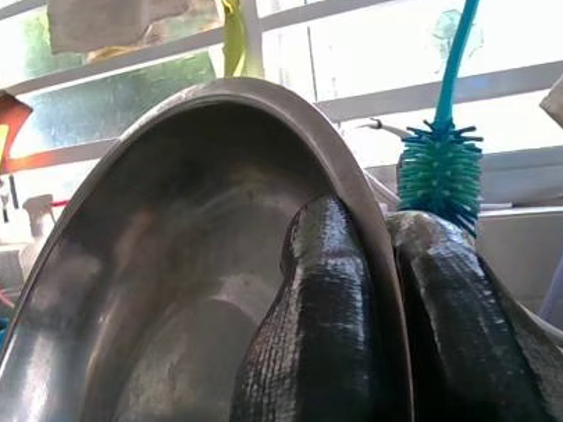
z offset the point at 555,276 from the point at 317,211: 347 mm
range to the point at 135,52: 748 mm
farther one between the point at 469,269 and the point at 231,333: The point at 231,333
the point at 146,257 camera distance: 205 mm
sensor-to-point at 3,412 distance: 201 mm
